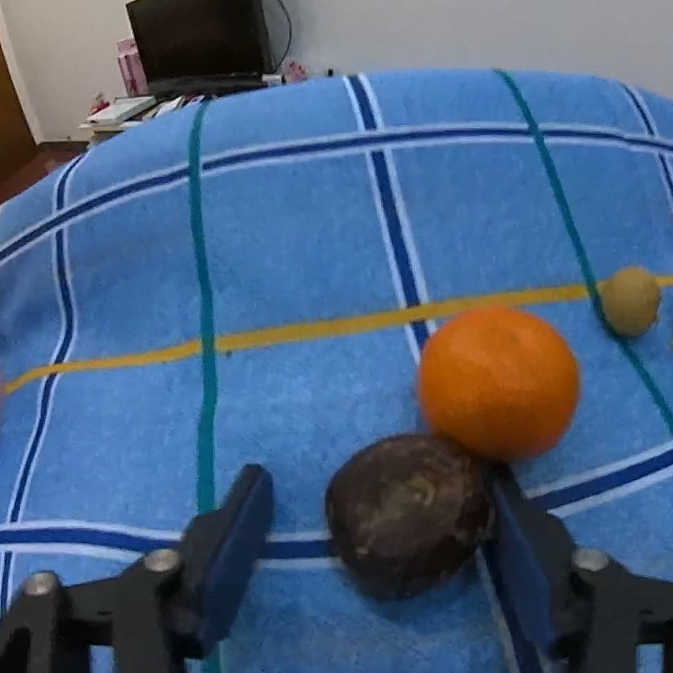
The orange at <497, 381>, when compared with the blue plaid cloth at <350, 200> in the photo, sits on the right.
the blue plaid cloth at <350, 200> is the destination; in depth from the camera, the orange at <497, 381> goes farther
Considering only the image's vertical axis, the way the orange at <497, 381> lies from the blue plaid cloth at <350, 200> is down.
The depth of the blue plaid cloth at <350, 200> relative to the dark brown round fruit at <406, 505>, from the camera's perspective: farther.
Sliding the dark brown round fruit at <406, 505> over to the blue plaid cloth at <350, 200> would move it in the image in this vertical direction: up.
